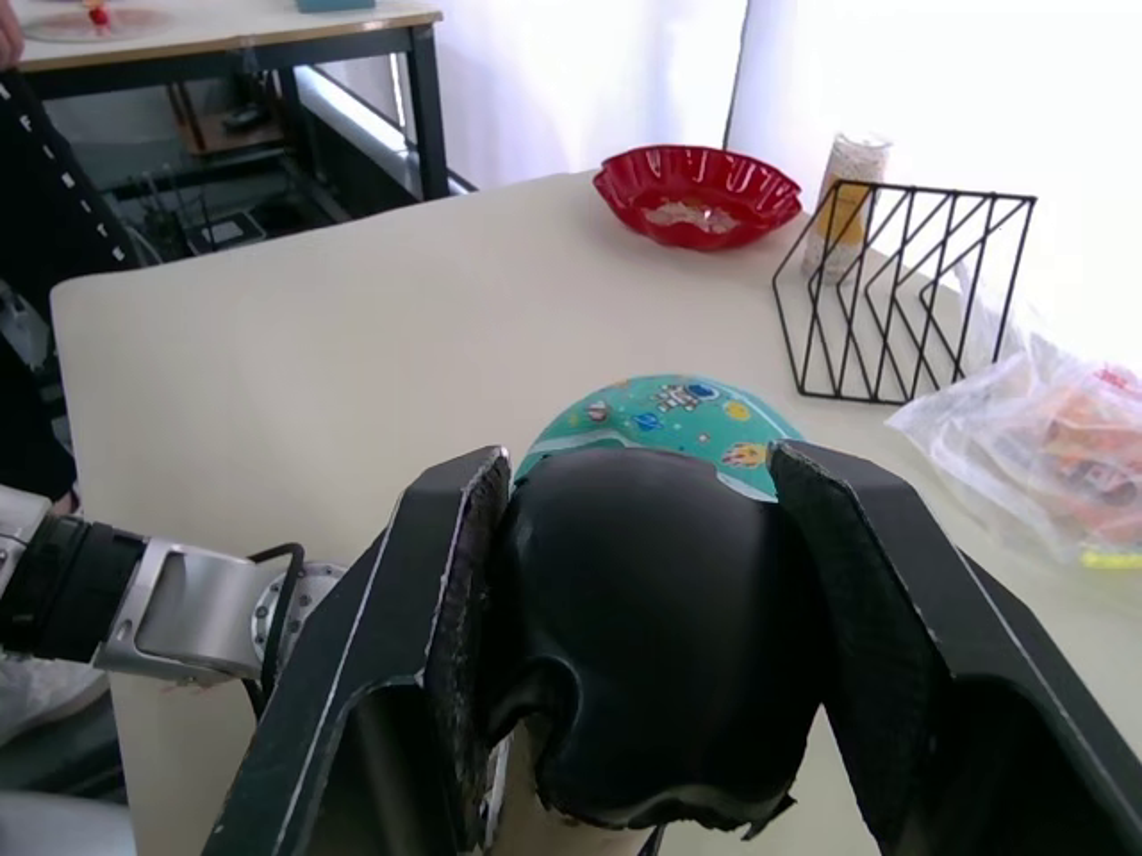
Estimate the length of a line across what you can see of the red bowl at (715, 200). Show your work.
Real size ≈ 23.6 cm
Endpoints: (594, 182), (798, 213)
Apparent size = √((798 − 594)² + (213 − 182)²) = 206 px
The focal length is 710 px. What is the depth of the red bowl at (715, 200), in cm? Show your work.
Distance = focal length × real size / apparent size = 710 × 23.6 / 206 = 81.3 cm
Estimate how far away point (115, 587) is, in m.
0.303
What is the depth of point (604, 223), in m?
0.838
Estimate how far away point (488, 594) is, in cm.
7.9
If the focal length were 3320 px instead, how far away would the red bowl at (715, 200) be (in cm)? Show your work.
Distance = focal length × real size / apparent size = 3320 × 23.6 / 206 = 380.3 cm
